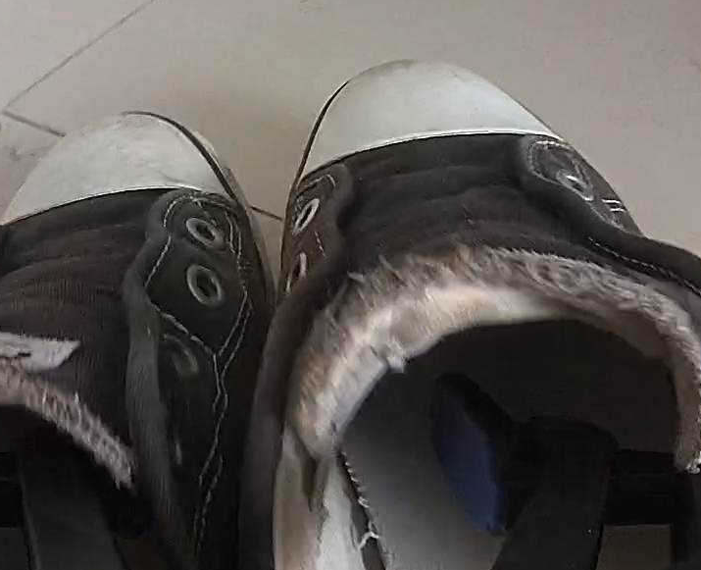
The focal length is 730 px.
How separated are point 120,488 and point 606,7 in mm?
273

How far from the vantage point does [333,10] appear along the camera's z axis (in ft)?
0.972

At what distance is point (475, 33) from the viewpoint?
27.1 centimetres

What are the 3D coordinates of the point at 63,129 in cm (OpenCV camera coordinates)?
(-10.9, -5.7, 26.1)

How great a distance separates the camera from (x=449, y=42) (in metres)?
0.267

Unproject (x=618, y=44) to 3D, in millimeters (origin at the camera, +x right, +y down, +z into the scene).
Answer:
(102, -89, 256)

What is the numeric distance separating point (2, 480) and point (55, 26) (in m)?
0.309

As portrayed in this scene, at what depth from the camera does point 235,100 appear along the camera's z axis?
0.847 feet

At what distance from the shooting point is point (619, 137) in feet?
0.721

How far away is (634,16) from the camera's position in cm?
26.8

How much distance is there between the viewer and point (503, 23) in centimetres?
27.4

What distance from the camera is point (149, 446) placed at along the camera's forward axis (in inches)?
3.28

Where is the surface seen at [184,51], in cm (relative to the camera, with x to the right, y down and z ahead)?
(-6.8, -9.5, 28.8)

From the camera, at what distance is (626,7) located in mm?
273
